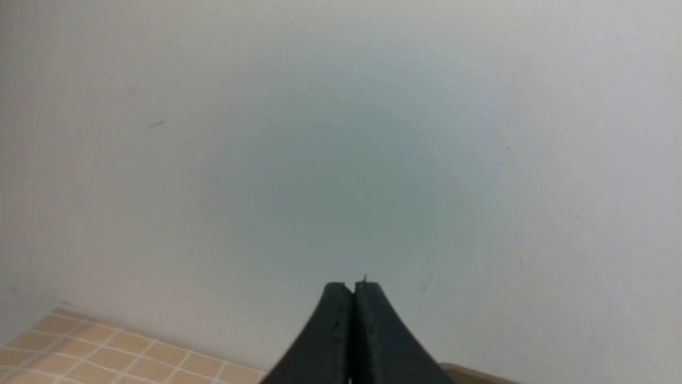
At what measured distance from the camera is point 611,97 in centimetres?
53.0

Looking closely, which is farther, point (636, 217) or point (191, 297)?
point (191, 297)

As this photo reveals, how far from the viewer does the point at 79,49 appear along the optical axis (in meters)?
0.561

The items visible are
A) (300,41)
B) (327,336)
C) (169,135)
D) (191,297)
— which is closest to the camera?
(327,336)

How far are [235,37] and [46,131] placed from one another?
263 millimetres

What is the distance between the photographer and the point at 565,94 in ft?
1.749

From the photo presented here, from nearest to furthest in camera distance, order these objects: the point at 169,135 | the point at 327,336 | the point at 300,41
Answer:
1. the point at 327,336
2. the point at 300,41
3. the point at 169,135

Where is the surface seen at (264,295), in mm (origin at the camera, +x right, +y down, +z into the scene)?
(-101, 123, 611)

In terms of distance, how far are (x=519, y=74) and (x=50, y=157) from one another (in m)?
0.565

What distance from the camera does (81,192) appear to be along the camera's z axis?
60.2cm

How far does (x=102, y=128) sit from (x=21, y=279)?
0.236 meters

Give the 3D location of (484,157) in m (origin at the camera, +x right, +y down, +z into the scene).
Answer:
(0.162, -0.047, 0.555)

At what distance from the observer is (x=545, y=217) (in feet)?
1.854

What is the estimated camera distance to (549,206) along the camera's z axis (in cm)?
56.2

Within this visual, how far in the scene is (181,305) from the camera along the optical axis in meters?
0.622

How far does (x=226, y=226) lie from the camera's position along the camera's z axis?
1.957 ft

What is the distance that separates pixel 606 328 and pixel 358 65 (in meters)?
0.432

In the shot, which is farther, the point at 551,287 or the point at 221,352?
the point at 221,352

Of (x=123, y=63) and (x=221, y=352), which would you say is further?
(x=221, y=352)

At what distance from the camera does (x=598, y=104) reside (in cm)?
53.3

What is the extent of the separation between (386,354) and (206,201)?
540 millimetres

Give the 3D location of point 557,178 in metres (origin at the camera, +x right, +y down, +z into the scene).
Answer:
(0.245, -0.023, 0.555)

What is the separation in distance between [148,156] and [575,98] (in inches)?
19.62
